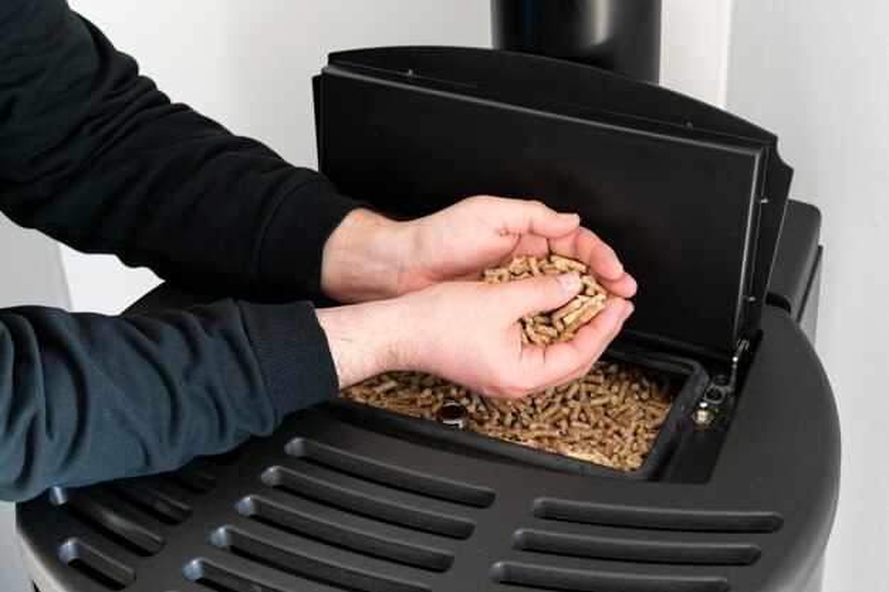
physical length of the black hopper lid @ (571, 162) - 0.37 m.
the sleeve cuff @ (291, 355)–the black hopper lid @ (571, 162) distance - 0.26 m.
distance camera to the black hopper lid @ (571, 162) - 1.44 m.
